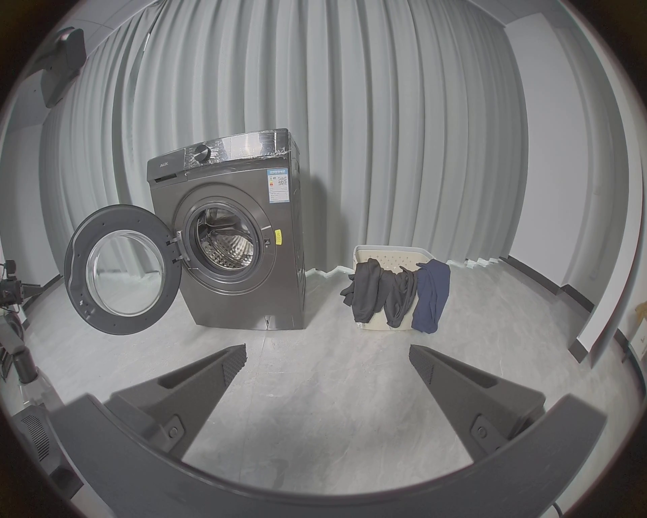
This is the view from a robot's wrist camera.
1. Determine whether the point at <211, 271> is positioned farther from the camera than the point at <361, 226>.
Nope.
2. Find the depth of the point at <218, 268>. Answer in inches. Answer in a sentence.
In camera coordinates, the point at <218, 268> has a depth of 27.6 in.
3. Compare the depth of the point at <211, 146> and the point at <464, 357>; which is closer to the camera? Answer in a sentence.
Comparing how far the point at <211, 146> and the point at <464, 357> are from the camera, the nearer is the point at <211, 146>.
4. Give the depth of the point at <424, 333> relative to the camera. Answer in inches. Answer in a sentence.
From the lens, the point at <424, 333> is about 29.6 in away.
